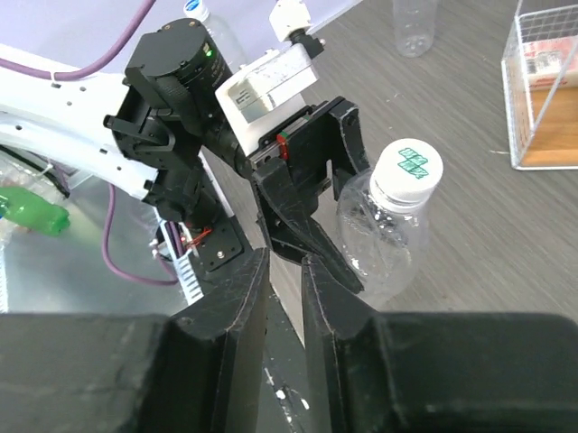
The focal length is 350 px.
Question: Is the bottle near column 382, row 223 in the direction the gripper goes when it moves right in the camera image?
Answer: Yes.

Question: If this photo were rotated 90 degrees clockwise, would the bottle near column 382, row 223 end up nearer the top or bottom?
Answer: Bottom.

